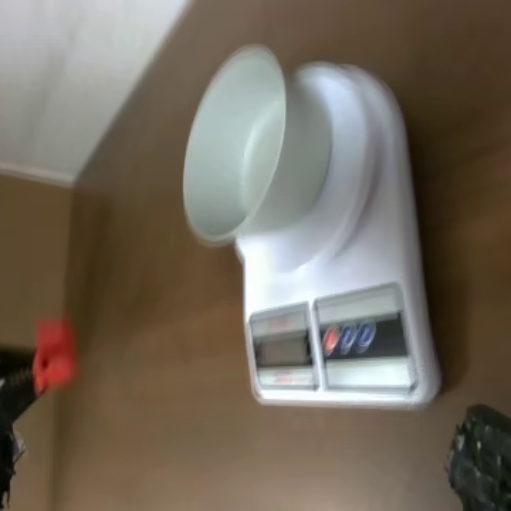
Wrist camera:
1. If the blue TARE button at pixel (368, 327) were slid sideways to the farther side edge of the photo, which edge would it reach, left or right?
left
2. Someone sees this photo directly on a screen. Which half, left or right, should they look at to find the part of the scale at pixel (337, 324)?
right
